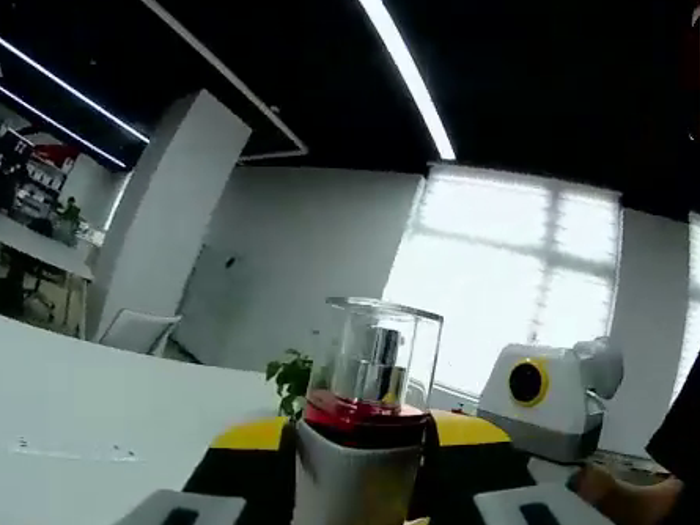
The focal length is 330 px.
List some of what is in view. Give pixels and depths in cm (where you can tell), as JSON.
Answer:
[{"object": "potted plant", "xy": [293, 374], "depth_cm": 98.1}, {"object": "white skincare bottle", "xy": [338, 492], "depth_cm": 8.5}, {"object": "white table", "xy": [21, 415]}]

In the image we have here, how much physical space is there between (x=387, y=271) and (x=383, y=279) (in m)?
0.076

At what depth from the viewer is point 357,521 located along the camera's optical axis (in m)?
0.084

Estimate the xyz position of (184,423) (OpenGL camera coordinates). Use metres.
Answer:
(-0.419, -0.405, -0.692)

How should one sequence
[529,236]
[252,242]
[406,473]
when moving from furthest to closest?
1. [252,242]
2. [529,236]
3. [406,473]

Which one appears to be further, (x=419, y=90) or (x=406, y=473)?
(x=419, y=90)

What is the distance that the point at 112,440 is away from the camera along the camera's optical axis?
45.6cm

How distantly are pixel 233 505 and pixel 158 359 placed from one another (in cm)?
125.1

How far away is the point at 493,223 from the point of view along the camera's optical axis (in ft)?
8.206

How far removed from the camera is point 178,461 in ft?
1.702

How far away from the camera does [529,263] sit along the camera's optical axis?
226.3 cm

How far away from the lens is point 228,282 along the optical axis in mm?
3478

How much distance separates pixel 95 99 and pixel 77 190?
1.764 meters

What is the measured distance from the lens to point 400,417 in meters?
0.091

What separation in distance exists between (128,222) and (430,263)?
101.18 inches

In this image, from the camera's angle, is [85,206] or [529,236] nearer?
[529,236]

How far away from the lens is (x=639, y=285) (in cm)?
172.7

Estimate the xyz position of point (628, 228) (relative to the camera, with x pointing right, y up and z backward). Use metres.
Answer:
(2.152, 0.266, -1.890)
